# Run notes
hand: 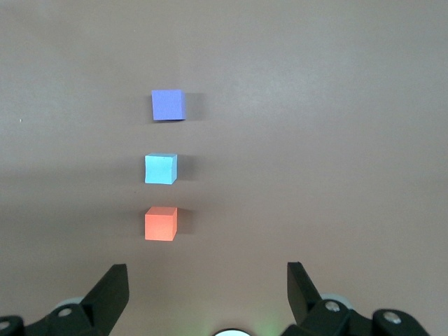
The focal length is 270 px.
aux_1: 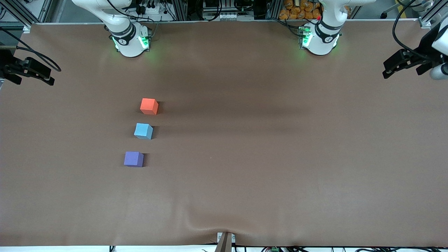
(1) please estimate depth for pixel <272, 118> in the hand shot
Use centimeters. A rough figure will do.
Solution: Roughly 62 cm.
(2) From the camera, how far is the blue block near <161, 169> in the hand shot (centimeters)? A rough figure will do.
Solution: Estimated at 58 cm.
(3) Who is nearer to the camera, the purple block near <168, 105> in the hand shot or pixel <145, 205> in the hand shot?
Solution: It's the purple block near <168, 105> in the hand shot.
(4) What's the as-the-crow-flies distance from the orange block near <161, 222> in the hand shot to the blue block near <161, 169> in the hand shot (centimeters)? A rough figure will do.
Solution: They're about 12 cm apart.
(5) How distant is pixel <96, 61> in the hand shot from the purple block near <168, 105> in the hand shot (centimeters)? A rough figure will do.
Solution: About 20 cm.
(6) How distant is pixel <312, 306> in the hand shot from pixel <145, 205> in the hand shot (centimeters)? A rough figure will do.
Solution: Just about 59 cm.
